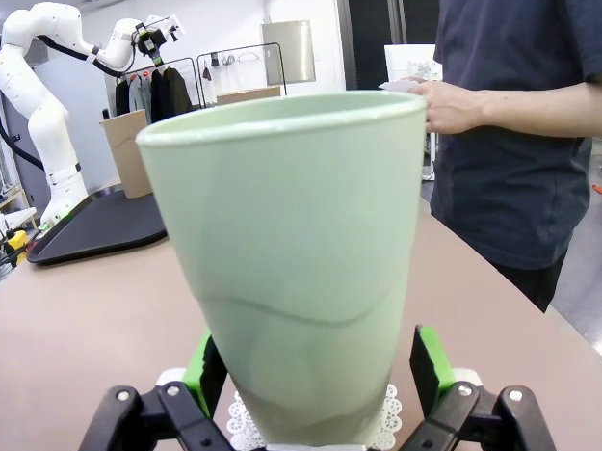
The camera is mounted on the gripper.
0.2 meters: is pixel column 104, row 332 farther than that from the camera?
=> yes
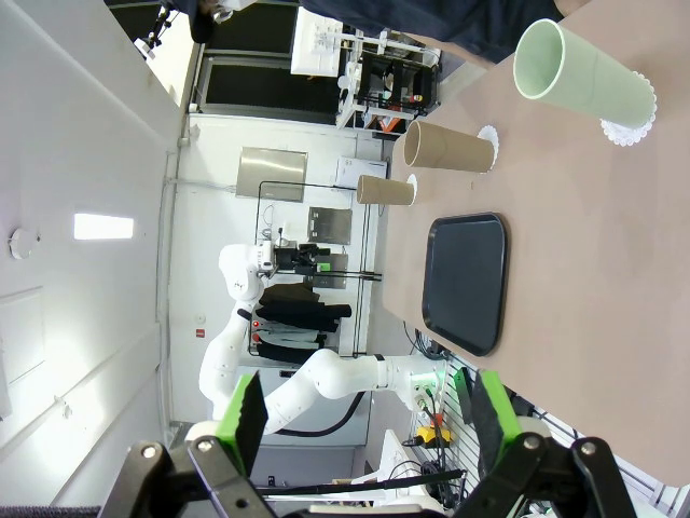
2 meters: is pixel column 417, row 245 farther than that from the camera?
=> no
